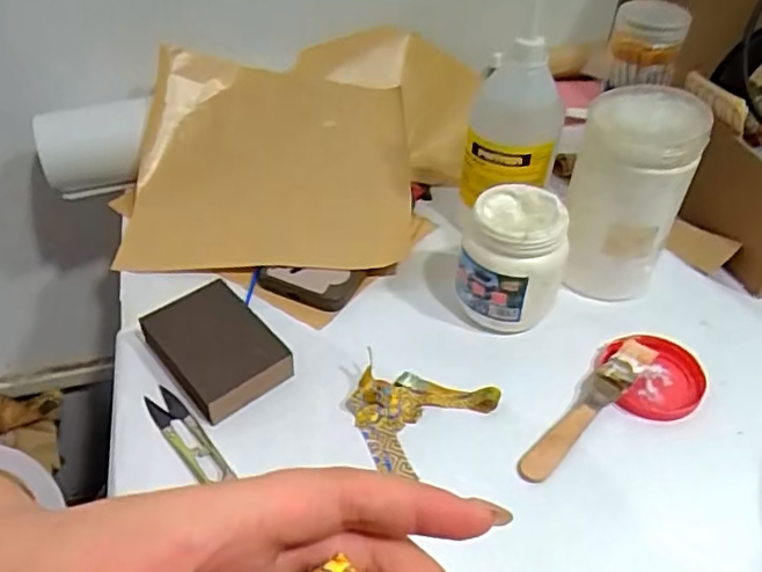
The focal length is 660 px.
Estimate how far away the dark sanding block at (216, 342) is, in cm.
47.2
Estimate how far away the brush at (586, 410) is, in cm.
44.7
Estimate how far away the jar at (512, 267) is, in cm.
49.8
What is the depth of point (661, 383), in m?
0.463
